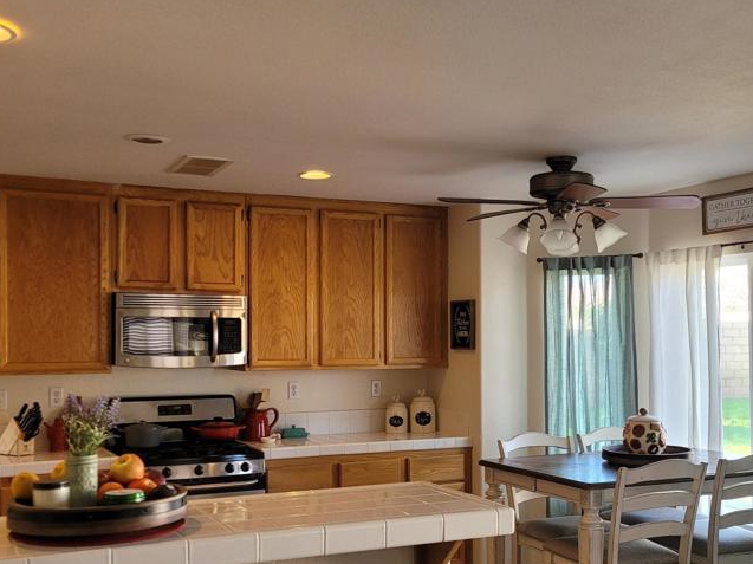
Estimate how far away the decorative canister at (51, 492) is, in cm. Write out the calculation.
Edges: (31, 494), (70, 494)
True span ≈ 8.3 cm
Span in pixels = 70 − 31 = 39 px
Focal length ≈ 910 px
Depth = focal length × true span ÷ span in pixels = 910 × 8.3 ÷ 39 = 193.7 cm
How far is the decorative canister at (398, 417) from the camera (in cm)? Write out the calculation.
Edges: (397, 398), (396, 435)
True span ≈ 25.8 cm
Span in pixels = √((397 − 396)² + (435 − 398)²) = 37 px
Depth = focal length × true span ÷ span in pixels = 910 × 25.8 ÷ 37 = 634.5 cm
